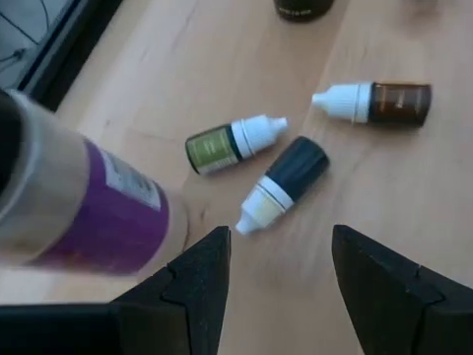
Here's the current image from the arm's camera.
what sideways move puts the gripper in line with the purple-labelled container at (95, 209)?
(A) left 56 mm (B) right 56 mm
A
